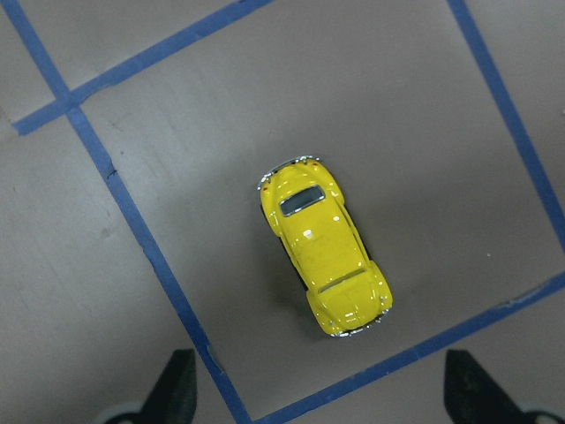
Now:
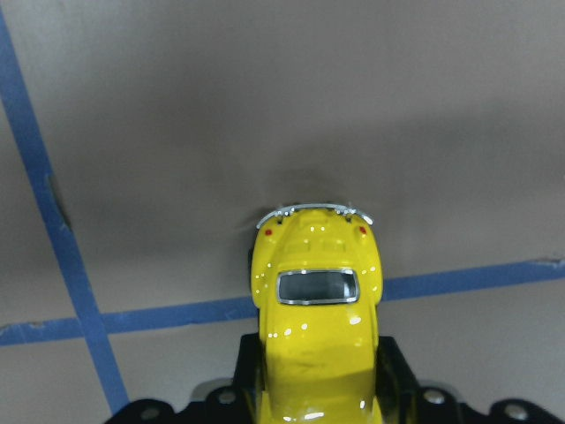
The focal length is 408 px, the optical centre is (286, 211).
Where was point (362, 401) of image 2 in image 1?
moved
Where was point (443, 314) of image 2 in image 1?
hidden
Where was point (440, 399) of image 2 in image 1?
on the gripper
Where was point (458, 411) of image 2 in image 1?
on the gripper
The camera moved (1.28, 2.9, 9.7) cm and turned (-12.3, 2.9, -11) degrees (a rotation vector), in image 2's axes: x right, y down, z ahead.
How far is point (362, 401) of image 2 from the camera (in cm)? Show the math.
Same point in image 1: it moved, so can't triangulate
Depth by eye ≈ 13.0 cm
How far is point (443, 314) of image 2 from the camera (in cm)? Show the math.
Same point in image 1: hidden, so can't triangulate
Depth by eye ≈ 18.2 cm
